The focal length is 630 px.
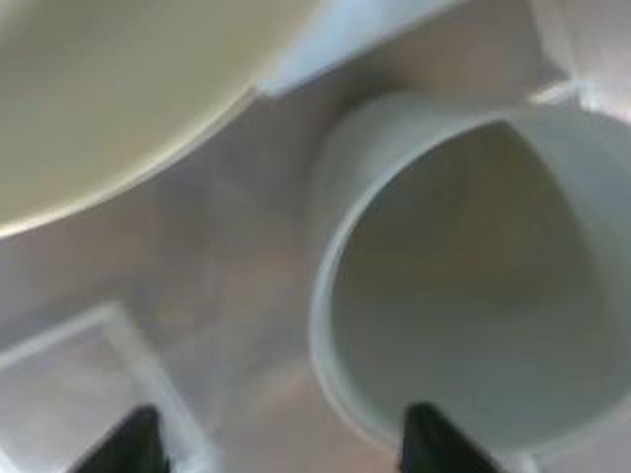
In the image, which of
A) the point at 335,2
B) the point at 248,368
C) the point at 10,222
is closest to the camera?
the point at 10,222

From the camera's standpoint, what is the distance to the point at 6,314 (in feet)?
0.69

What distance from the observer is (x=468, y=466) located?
73 millimetres

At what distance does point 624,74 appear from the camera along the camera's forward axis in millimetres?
211

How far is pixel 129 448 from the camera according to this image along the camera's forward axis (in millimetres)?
77

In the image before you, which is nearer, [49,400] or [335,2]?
[335,2]

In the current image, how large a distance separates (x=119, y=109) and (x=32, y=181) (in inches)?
0.88

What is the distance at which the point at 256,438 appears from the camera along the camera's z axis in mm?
242

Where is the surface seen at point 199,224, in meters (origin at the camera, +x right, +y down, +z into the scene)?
(-0.038, -0.004, 0.207)

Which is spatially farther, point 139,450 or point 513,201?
point 513,201

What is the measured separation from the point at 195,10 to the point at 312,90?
6.8cm

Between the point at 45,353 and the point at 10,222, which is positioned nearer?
the point at 10,222

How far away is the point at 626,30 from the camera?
0.673ft

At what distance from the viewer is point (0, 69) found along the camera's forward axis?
145 mm

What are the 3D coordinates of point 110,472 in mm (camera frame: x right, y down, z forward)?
(-23, 27, 71)

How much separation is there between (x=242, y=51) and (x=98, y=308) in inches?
4.91

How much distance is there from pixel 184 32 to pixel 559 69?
13.1 cm

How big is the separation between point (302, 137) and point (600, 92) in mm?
101

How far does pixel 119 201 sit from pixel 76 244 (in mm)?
21

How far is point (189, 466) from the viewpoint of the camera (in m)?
0.24

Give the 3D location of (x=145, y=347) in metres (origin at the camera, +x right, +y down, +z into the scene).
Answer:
(-0.060, 0.039, 0.221)

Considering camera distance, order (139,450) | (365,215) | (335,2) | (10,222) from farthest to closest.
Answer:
(365,215) > (335,2) > (10,222) > (139,450)

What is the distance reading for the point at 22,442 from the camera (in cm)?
22.8
